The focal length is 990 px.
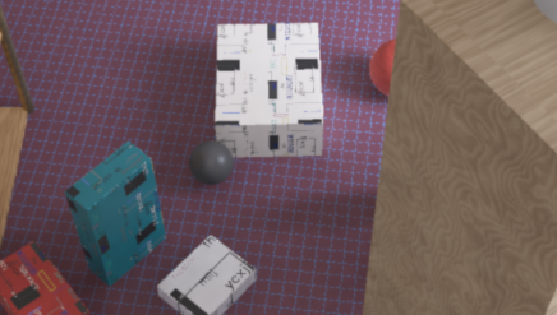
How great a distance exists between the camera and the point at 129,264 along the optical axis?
3.958ft

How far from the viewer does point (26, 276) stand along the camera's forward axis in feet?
3.71

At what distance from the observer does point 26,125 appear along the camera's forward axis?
4.423ft

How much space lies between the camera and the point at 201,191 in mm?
1281

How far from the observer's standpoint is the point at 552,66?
61.1cm

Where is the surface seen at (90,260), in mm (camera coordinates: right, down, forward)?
(-223, 122, 1188)

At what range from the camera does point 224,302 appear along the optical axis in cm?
116.3

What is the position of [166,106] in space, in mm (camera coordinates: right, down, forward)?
(-153, -70, 1365)

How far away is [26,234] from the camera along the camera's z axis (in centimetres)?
124.7

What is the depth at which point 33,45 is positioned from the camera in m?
1.44
